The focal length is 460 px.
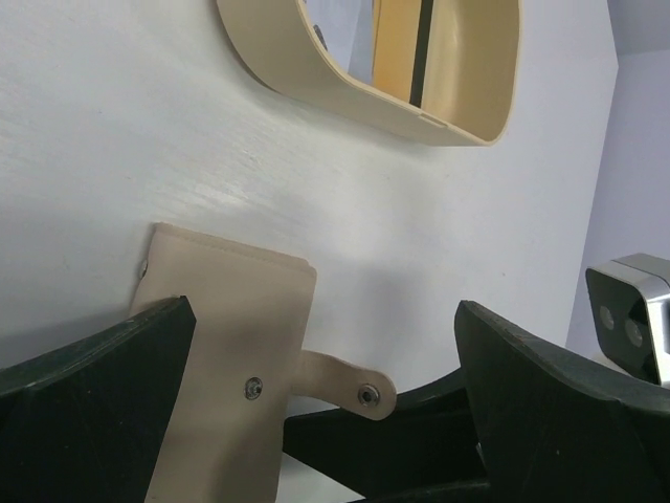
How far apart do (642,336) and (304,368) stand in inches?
5.20

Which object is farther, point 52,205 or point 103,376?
point 52,205

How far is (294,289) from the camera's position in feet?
0.65

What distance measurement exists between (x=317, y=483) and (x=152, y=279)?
153mm

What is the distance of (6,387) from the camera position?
0.247ft

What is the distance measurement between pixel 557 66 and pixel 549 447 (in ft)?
1.65

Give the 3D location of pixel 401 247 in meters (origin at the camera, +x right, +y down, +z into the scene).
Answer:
(0.040, -0.002, 0.277)

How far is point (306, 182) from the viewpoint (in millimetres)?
207

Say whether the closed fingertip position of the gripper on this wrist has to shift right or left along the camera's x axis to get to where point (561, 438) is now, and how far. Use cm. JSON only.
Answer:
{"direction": "right", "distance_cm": 4.3}

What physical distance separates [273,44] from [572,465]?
140 mm

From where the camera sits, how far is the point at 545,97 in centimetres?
46.5

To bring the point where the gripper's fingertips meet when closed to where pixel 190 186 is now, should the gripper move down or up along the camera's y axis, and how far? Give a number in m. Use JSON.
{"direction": "up", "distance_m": 0.041}

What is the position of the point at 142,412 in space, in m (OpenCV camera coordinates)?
(-0.048, 0.040, 0.113)

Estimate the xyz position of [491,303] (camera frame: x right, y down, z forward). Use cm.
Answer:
(14.1, 4.7, 40.9)

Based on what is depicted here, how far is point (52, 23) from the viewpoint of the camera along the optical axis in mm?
123

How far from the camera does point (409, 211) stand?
0.28m

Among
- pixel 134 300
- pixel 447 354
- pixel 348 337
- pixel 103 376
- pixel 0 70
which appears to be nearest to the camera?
pixel 103 376

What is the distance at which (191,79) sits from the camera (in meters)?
0.16

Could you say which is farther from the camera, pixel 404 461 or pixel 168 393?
pixel 404 461

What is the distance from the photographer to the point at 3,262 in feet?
0.40

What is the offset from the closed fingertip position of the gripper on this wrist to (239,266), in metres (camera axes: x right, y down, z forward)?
(-0.033, -0.012, 0.027)

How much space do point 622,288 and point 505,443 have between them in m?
0.10

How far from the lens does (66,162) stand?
0.13 m

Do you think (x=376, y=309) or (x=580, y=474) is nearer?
(x=580, y=474)

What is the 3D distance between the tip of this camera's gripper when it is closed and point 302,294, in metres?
0.05

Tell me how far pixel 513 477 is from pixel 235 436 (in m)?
0.11

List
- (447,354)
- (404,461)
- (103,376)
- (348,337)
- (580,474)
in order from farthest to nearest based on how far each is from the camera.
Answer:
(447,354), (348,337), (404,461), (103,376), (580,474)
